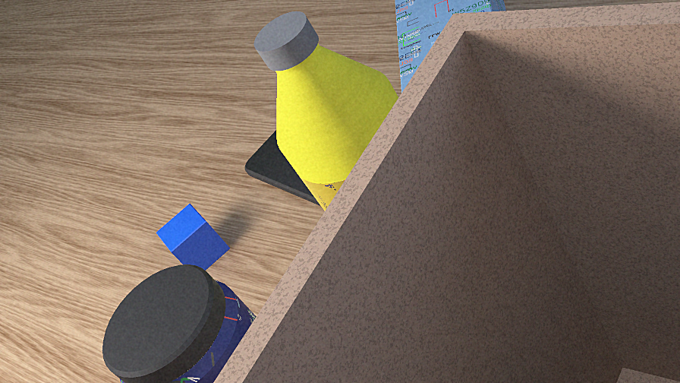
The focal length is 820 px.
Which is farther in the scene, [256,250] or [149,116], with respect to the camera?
[149,116]

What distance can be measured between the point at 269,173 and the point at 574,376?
0.342 m

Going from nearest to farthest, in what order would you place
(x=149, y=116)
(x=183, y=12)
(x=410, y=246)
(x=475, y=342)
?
(x=410, y=246) → (x=475, y=342) → (x=149, y=116) → (x=183, y=12)

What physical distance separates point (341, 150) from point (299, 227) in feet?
0.639

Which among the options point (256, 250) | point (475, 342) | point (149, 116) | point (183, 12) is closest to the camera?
point (475, 342)

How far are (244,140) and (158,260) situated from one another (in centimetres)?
13.2

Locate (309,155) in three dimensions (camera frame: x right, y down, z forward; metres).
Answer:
(-0.016, -0.019, 0.423)

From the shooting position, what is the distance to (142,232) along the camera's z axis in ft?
2.287

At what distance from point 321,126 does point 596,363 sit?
6.87 inches

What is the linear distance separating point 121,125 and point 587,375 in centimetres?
60.4

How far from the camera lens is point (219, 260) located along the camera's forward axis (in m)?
0.621

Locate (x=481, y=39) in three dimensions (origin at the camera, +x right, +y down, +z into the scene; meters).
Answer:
(0.047, -0.051, 0.274)

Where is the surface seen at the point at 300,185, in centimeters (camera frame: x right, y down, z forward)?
(-3.0, -0.4, 62.2)

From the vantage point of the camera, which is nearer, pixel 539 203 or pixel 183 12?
pixel 539 203

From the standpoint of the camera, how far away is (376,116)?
0.418 m

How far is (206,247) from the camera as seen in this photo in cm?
61.2

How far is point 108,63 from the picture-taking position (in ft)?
3.198

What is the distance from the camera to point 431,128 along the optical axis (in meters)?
0.266

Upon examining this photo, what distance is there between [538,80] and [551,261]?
93mm

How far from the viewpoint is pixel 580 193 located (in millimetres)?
313

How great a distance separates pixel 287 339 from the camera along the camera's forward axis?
0.225 m

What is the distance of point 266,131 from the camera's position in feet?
2.334
